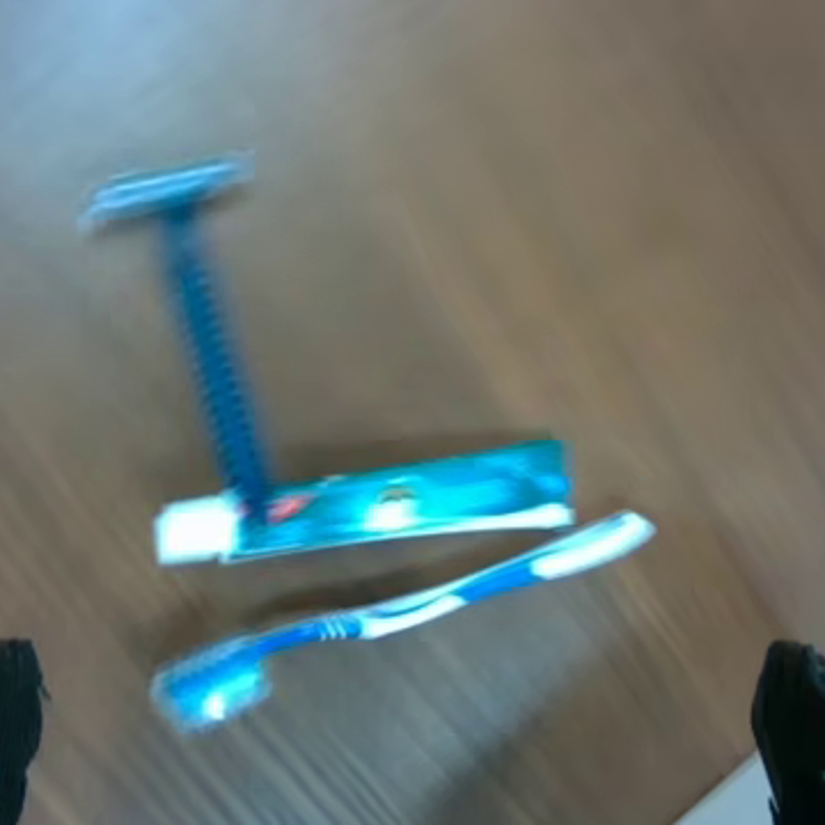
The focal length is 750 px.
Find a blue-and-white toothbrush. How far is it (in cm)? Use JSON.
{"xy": [209, 686], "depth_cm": 25.1}
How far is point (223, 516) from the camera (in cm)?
24.0
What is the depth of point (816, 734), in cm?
8.1
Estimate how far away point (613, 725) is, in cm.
30.8
